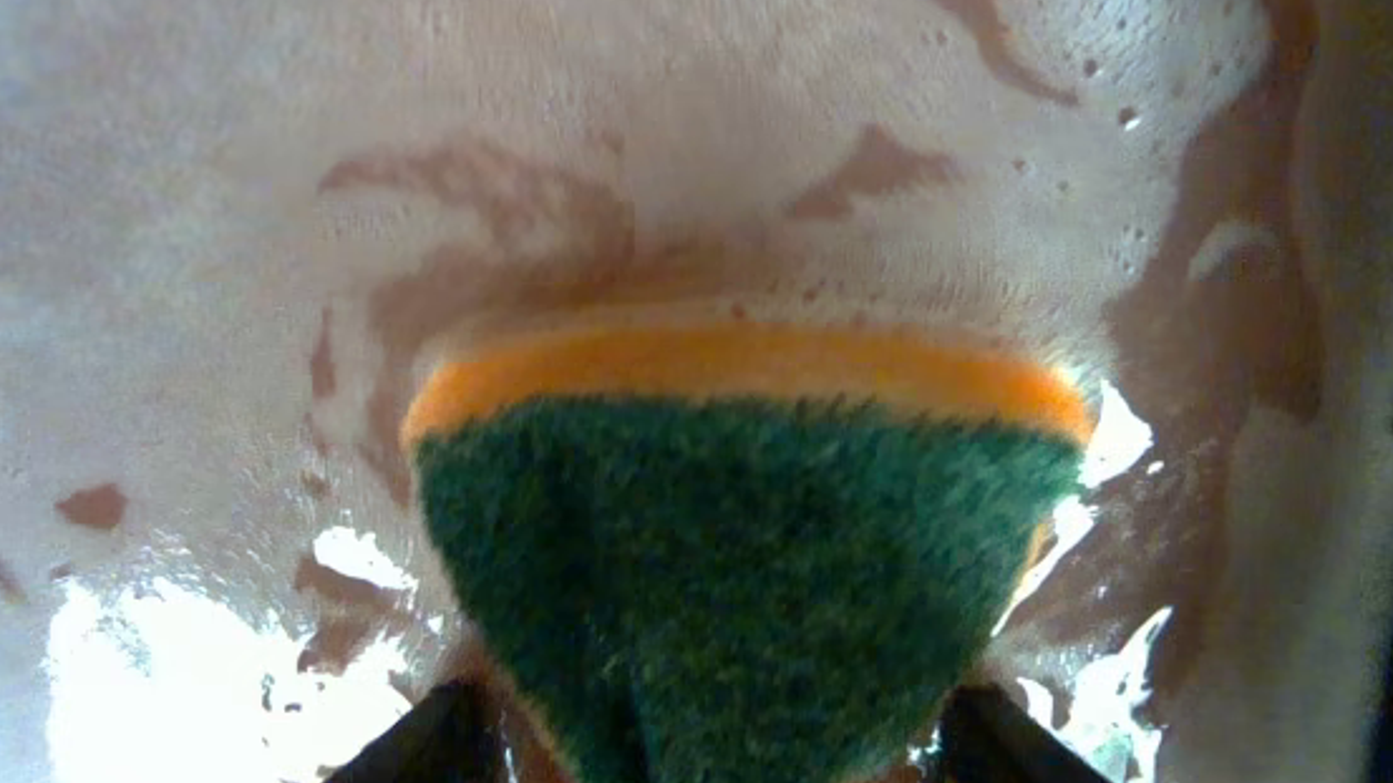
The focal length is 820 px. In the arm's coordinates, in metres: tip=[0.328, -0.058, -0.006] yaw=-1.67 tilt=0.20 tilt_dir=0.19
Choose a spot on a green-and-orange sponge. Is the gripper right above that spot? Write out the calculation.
Green-and-orange sponge: pixel (741, 540)
Spot straight below the gripper: (710, 703)
Error right in the picture: about 0.004 m
Error up in the picture: about 0.029 m
Picture right, in the arm's axes = (cos(yaw), sin(yaw)) = (cos(-1.67), sin(-1.67)) = (-0.099, -0.995)
Picture up, in the arm's axes = (-sin(yaw), cos(yaw)) = (0.995, -0.099)
Move = error right * picture right + error up * picture up = 0.004 * (-0.099, -0.995) + 0.029 * (0.995, -0.099) = (0.028, -0.007) m
New position = tip + move = (0.328, -0.058) + (0.028, -0.007) = (0.356, -0.065) m
Distance to move = sqrt(0.028^2 + (-0.007)^2) = 0.029 m
Lined up (within 0.02 m)? 0.029 >= 0.02, so no
